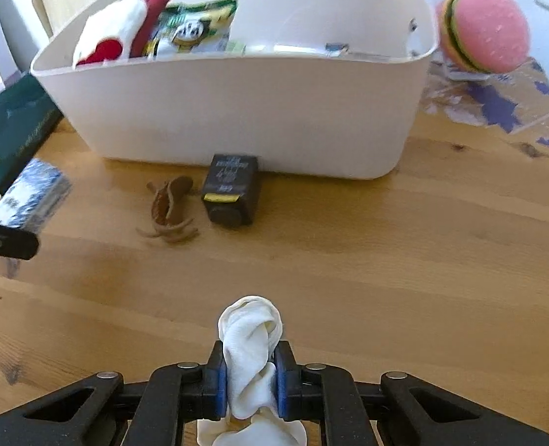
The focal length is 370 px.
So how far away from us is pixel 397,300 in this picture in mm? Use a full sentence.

The estimated depth of pixel 397,300 from the camera is 230 mm.

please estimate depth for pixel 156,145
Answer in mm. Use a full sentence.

The camera is separated from pixel 156,145 by 291 mm.

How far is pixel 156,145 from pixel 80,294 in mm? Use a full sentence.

A string stretched from pixel 156,145 to pixel 80,294 would measure 136 mm.

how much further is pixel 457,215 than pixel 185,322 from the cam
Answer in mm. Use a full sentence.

Along the optical axis, pixel 457,215 is offset behind pixel 185,322 by 36 mm.

